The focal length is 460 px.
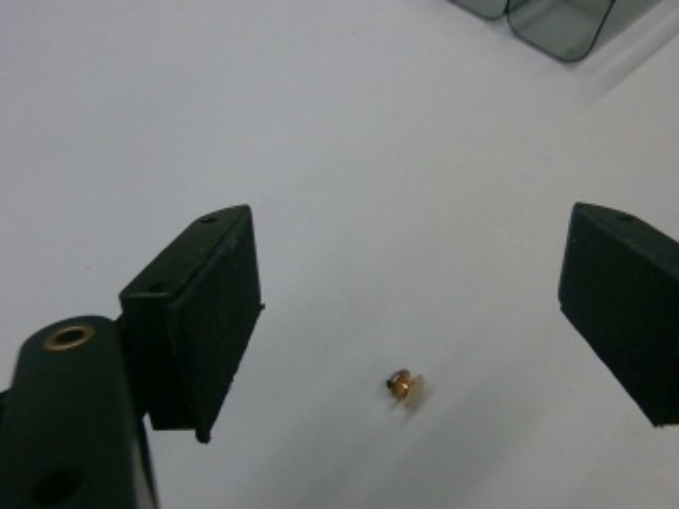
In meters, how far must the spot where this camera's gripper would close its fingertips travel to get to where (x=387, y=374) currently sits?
0.092

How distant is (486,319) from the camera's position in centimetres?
19.2

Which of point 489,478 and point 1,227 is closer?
point 489,478

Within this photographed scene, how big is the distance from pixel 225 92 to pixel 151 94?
1.74 inches

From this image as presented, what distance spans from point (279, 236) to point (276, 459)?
9.8 centimetres

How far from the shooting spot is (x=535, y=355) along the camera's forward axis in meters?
0.182

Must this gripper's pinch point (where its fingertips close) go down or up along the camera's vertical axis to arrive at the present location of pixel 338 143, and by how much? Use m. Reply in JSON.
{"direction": "up", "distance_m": 0.056}

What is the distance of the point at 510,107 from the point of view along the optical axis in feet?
0.853

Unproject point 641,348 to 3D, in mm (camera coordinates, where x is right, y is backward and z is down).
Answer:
(55, -80, 17)

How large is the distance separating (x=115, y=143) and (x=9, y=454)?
0.240 metres

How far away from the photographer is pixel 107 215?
0.235m

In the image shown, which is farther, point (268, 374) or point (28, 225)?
point (28, 225)

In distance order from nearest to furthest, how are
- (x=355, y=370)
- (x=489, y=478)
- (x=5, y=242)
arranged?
(x=489, y=478), (x=355, y=370), (x=5, y=242)

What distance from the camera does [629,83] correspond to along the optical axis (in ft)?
0.870

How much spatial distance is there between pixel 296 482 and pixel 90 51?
0.965 feet

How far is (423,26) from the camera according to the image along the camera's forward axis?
30.6 cm

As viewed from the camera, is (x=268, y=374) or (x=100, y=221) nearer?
(x=268, y=374)

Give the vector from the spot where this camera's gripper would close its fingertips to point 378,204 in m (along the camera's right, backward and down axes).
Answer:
(0.006, -0.121, -0.020)

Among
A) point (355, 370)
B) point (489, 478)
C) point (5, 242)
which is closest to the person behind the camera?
point (489, 478)

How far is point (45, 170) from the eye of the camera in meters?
0.254

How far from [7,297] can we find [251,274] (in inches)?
6.59

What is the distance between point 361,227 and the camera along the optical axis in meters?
0.221

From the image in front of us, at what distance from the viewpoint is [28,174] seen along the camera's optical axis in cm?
25.3

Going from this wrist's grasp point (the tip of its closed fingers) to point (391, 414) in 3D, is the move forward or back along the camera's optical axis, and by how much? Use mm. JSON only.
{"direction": "forward", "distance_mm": 67}

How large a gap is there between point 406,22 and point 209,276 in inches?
11.27

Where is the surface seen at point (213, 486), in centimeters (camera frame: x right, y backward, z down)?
(-4.4, -16.5, 8.2)

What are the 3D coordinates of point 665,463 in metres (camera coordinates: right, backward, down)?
(0.118, -0.156, 0.076)
